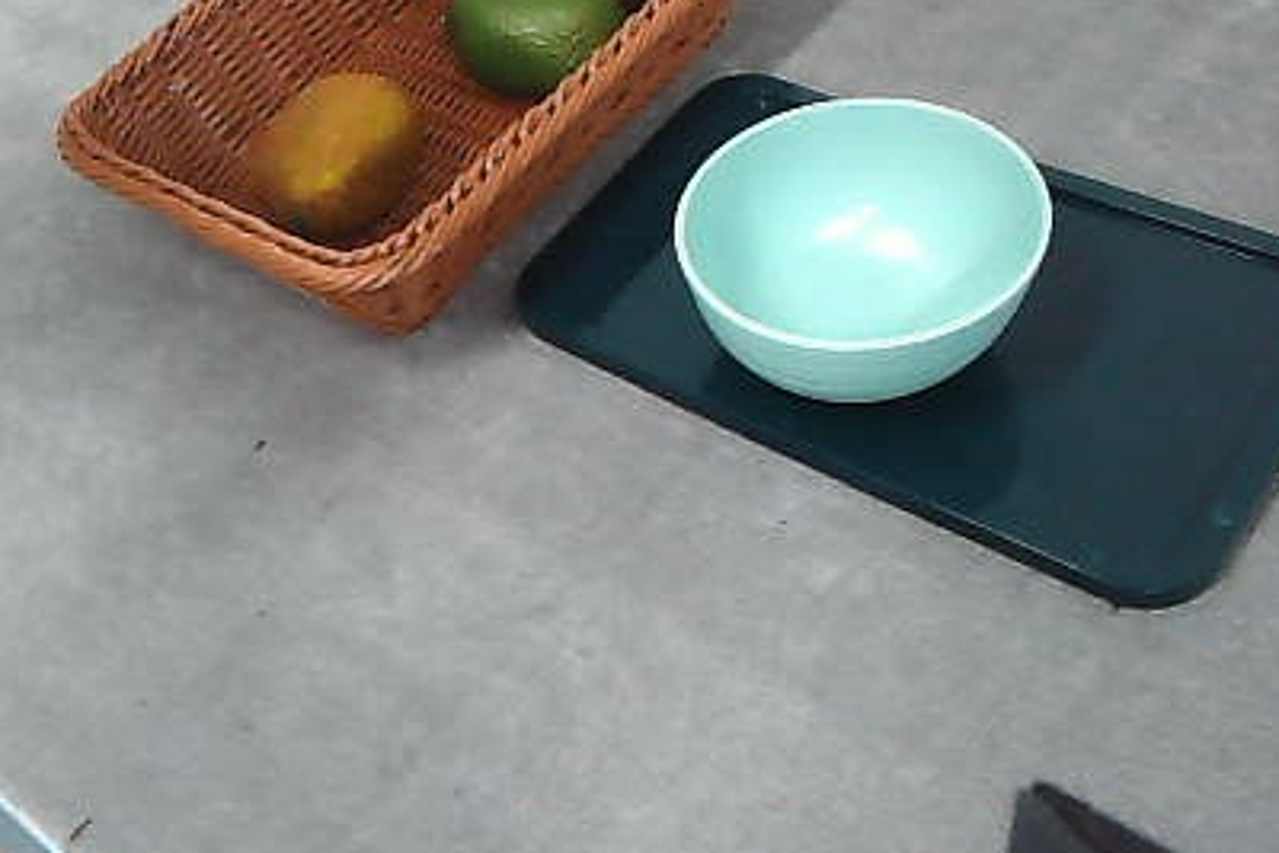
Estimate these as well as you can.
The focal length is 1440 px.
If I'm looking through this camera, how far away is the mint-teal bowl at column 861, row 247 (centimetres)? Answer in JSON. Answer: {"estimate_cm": 53.2}
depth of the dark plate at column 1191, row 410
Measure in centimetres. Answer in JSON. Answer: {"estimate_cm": 47.2}
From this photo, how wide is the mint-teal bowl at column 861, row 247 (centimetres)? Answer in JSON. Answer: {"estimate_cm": 12.2}
